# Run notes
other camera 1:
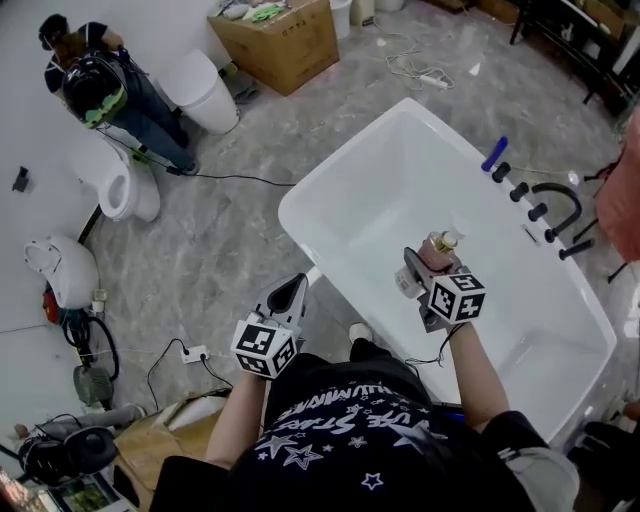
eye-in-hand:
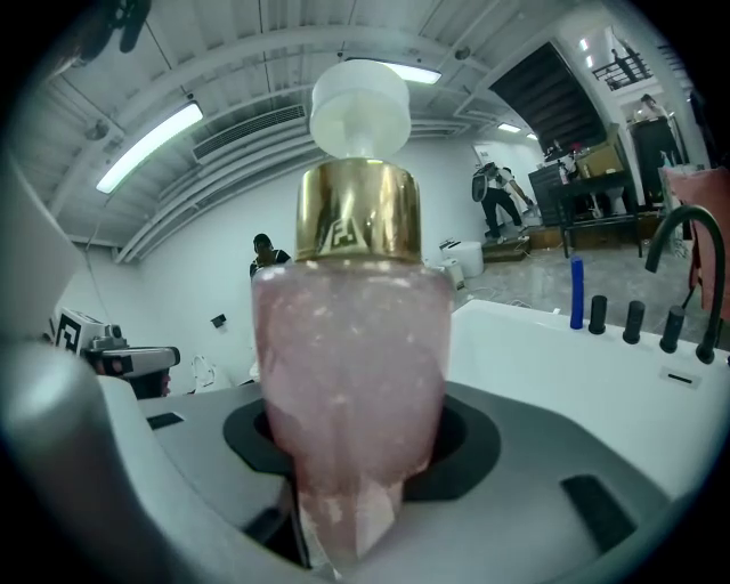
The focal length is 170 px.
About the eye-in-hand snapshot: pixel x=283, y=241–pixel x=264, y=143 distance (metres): 1.25
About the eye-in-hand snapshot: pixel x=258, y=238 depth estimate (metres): 1.74
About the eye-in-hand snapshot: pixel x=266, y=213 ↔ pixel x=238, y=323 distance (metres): 1.51
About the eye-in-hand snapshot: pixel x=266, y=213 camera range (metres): 2.02
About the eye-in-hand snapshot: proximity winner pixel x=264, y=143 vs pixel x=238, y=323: pixel x=264, y=143
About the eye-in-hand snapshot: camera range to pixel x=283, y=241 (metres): 2.10
